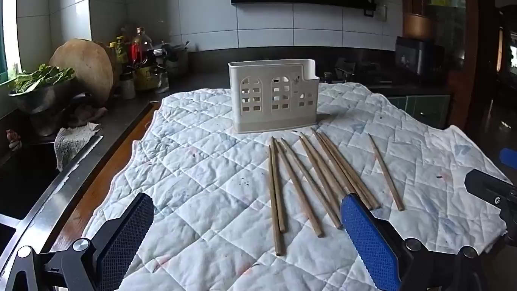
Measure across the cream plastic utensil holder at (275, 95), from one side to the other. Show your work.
Actual span ≈ 14.9 cm
Edge pixels: (272, 60), (277, 129)
Span in the image = √((277 - 272)² + (129 - 60)²) = 69 px
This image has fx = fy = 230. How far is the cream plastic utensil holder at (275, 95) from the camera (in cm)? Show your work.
Depth = focal length × actual span / span in the image = 230 × 14.9 / 69 = 49.7 cm
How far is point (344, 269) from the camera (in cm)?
19.6
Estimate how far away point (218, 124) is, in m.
0.56
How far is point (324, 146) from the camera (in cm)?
42.6
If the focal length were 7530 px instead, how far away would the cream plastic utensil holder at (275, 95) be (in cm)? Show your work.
Depth = focal length × actual span / span in the image = 7530 × 14.9 / 69 = 1626.0 cm
